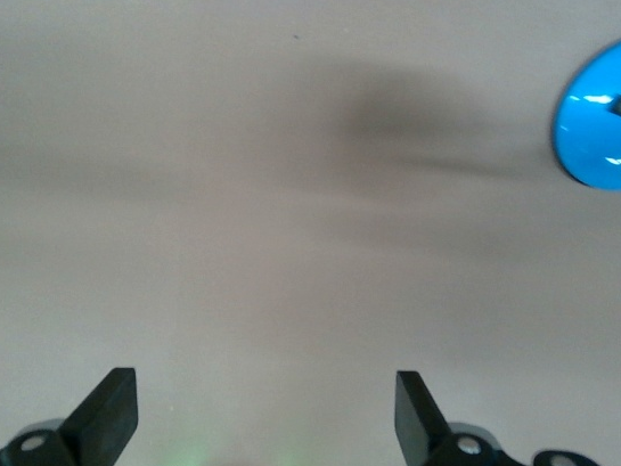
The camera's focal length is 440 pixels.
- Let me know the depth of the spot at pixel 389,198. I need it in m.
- 0.433 m.
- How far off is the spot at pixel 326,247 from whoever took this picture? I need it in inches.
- 18.0 in.
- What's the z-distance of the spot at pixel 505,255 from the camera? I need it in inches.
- 18.3 in.
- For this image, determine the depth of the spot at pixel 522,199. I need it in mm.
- 436 mm.
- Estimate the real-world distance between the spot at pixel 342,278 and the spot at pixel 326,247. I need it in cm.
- 4.2 cm.
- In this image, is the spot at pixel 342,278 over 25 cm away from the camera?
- Yes.
